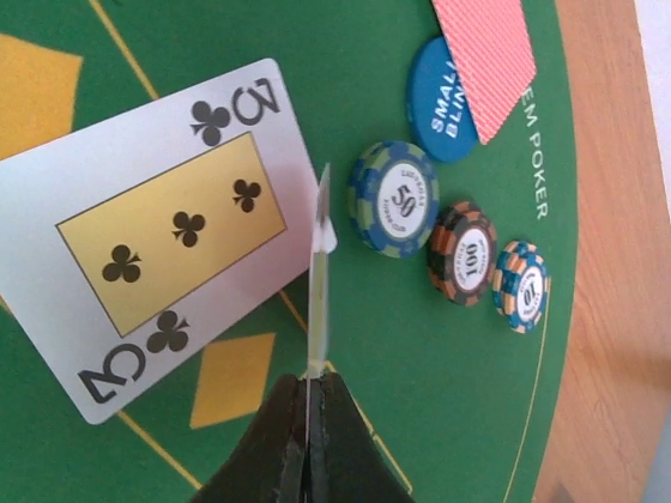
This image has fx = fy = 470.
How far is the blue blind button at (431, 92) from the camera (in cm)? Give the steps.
Physical size: about 4.5 cm
Endpoints: (419, 52), (453, 162)
Apparent size = sqrt((453 - 419)^2 + (162 - 52)^2) = 115 px
Distance from the camera = focal length * physical size / apparent size = 470 * 4.5 / 115 = 18.4 cm
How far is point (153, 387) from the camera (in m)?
0.121
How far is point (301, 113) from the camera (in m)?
0.144
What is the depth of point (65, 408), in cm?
10.8
